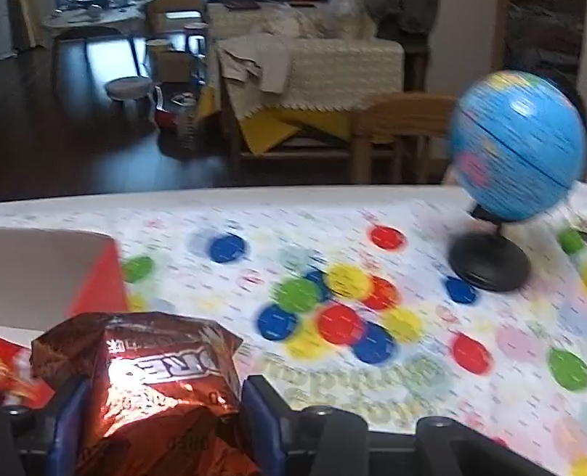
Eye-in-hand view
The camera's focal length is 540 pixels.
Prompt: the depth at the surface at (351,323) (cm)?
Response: Roughly 48.2 cm.

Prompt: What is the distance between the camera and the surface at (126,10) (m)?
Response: That's 3.315 m.

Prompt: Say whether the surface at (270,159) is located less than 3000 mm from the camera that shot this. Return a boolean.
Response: True

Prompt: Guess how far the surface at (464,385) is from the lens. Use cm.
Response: The camera is 42.5 cm from the surface at (464,385).

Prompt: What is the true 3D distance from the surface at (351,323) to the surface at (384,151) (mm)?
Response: 1822 mm or so.

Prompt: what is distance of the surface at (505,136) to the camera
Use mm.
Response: 441 mm from the camera.

